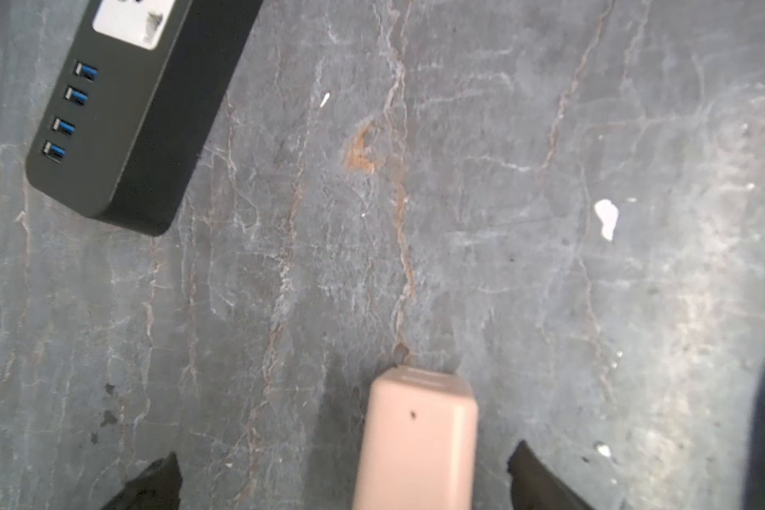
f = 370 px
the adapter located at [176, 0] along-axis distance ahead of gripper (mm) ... 95
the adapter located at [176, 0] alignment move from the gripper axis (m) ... left: 0.059 and up: 0.108
